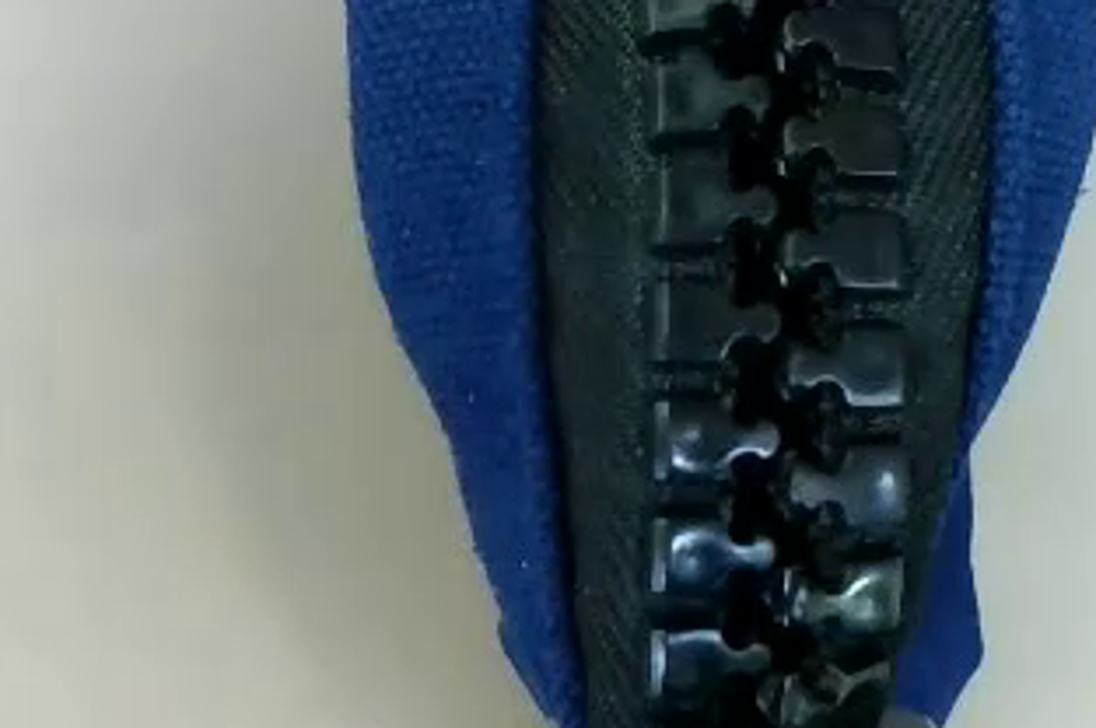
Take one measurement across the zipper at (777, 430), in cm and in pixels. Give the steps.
True size ≈ 1.5 cm
Opposite edges: (651, 433), (900, 429)
Apparent size = √((900 - 651)² + (433 - 429)²) = 249 px
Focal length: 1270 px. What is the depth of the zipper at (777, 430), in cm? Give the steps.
Distance from the camera = focal length · true size / apparent size = 1270 · 1.5 / 249 = 7.7 cm
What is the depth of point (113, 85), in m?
0.181
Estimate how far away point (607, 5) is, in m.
0.078
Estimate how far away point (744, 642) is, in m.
0.078
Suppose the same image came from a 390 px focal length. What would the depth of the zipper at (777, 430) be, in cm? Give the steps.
Distance from the camera = focal length · true size / apparent size = 390 · 1.5 / 249 = 2.3 cm
